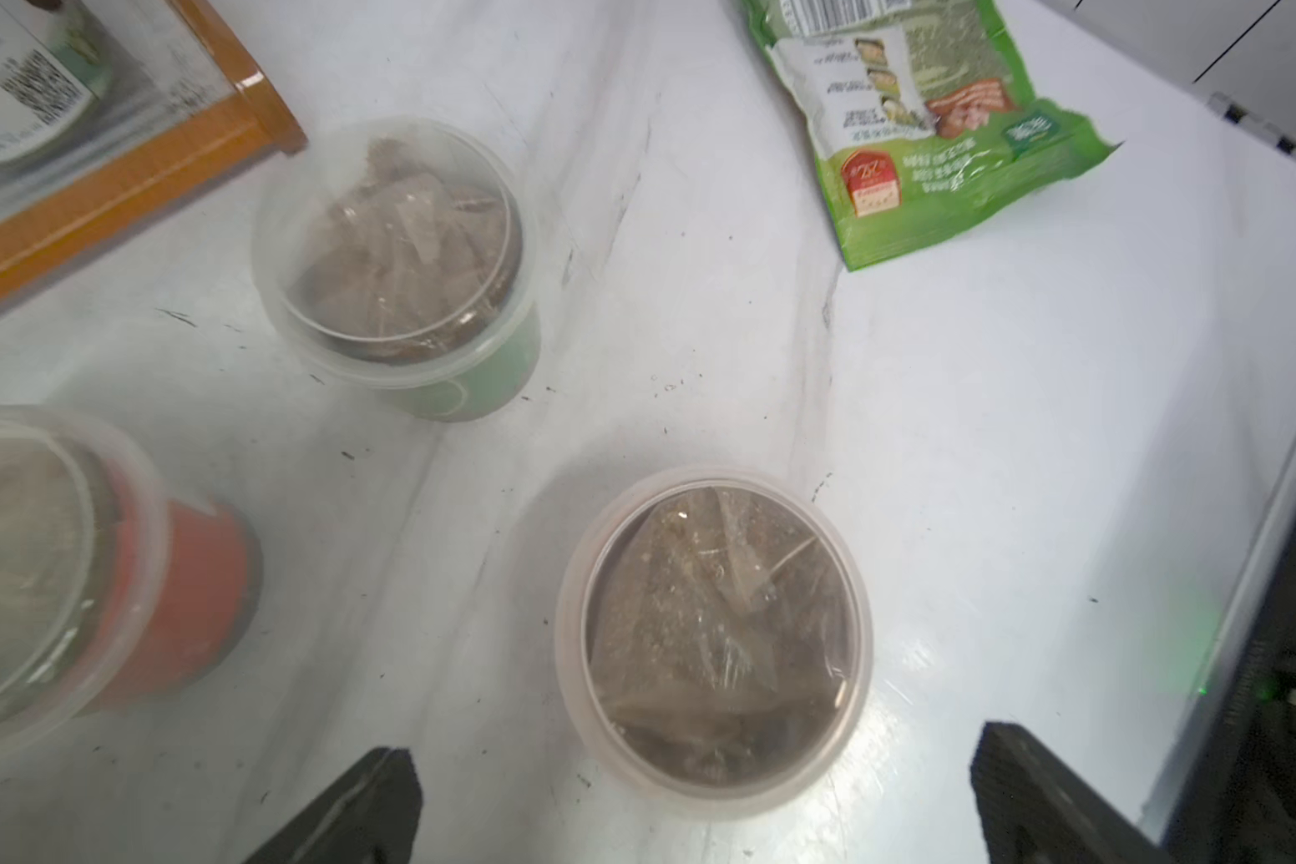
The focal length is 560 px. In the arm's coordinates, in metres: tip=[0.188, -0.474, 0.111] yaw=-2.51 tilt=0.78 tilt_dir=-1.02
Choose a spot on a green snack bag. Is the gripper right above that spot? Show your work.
Green snack bag: at (918, 101)
Where the gripper would land: (645, 739)
Offset right in the picture: about 0.115 m
Offset up in the picture: about 0.216 m
Picture right, in the arm's axes = (cos(yaw), sin(yaw)) = (cos(-2.51), sin(-2.51)) = (-0.807, -0.590)
Picture up, in the arm's axes = (-sin(yaw), cos(yaw)) = (0.590, -0.807)
Move = offset right * picture right + offset up * picture up = 0.115 * (-0.807, -0.590) + 0.216 * (0.590, -0.807) = (0.035, -0.242) m
Target = tip + move = (0.188, -0.474) + (0.035, -0.242) = (0.223, -0.716) m
Length of the move = sqrt(0.035^2 + (-0.242)^2) = 0.245 m
Lined up (within 0.02 m)? 0.245 >= 0.02, so no
